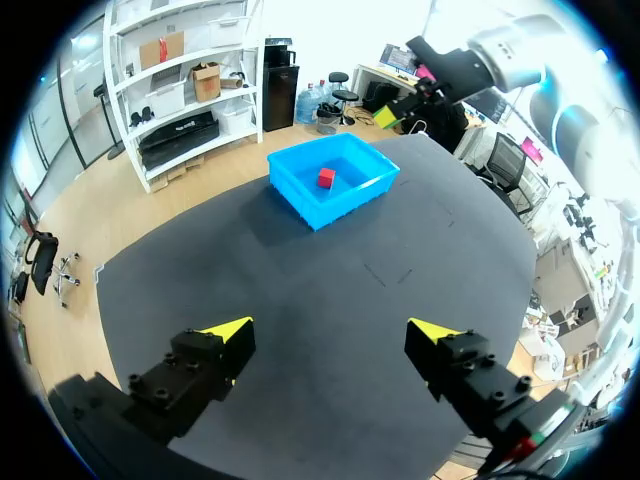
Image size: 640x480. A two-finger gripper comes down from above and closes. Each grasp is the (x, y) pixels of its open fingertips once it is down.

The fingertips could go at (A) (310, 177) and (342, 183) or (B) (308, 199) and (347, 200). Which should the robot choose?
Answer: A

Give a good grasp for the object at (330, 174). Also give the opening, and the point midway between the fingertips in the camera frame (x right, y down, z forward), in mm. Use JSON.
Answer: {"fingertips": [[313, 180], [337, 185]], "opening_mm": 51, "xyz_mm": [-9, -133, 437]}

